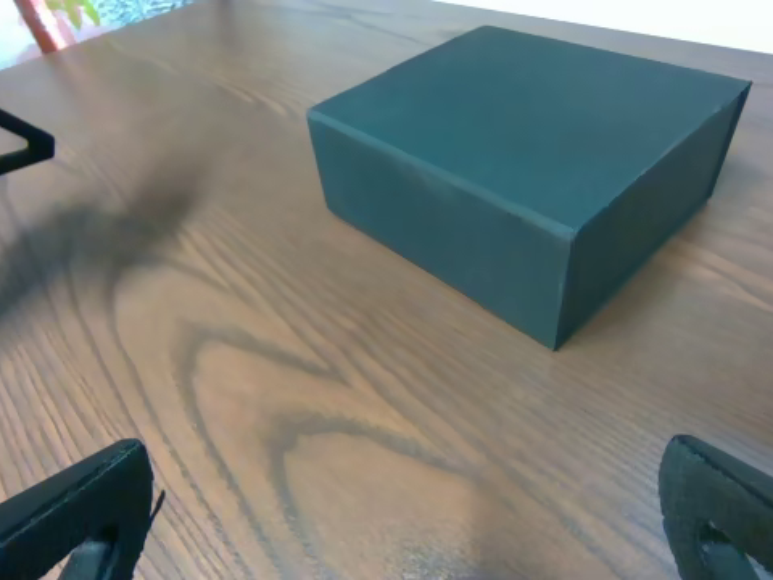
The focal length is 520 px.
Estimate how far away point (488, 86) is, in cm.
33.4
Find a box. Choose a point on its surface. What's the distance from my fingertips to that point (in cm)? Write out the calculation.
Where the fingertips would meet: at (396, 479), depth ≈ 9.5 cm
Box: at (522, 155), depth ≈ 27.3 cm
Ahead = object depth − fingertip depth = 27.3 − 9.5 = 17.8 cm
Right of the fingertips ≈ 6.5 cm
Down from the fingertips ≈ -10.4 cm
Total distance = √(ahead² + right² + down²) = √(17.8² + 6.5² + (-10.4)²) = 21.6 cm
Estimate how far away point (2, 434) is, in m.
0.285
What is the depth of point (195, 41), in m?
0.737
